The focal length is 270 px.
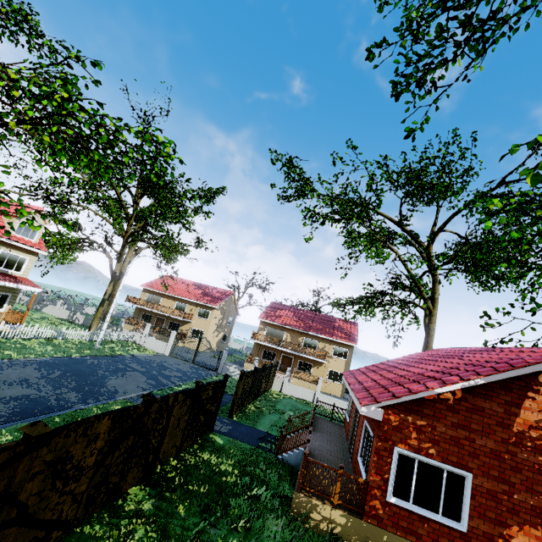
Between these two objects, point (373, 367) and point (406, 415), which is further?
point (373, 367)

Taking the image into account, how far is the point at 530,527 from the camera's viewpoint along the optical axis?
22.7 feet

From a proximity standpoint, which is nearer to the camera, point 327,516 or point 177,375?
point 327,516

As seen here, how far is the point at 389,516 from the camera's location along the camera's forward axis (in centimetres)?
755

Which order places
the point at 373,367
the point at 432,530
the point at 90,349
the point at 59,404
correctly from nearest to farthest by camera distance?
the point at 432,530 → the point at 59,404 → the point at 373,367 → the point at 90,349

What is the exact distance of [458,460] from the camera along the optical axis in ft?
24.9

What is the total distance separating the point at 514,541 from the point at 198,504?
827cm

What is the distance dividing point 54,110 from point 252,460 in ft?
39.8

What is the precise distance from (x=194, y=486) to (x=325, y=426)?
9.56 m

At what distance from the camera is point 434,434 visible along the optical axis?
25.7 ft

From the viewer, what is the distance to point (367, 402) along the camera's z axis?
26.9 feet

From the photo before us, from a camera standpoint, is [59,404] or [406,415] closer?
[406,415]

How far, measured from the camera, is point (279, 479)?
32.7 feet

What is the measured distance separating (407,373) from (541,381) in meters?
4.14

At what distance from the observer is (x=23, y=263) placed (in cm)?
2134

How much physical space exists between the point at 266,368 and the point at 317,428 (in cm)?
759

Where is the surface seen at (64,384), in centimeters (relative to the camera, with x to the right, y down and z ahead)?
(-1050, 576, 1380)

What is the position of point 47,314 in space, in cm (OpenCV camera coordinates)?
(-2691, 524, 3256)

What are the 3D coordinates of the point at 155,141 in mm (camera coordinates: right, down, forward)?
(-1708, -1908, 4004)

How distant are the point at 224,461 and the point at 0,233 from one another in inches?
867

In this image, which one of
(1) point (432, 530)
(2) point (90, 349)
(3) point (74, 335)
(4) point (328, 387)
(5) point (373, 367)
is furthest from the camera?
(4) point (328, 387)

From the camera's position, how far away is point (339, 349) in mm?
35344

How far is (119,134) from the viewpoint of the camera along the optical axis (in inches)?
156
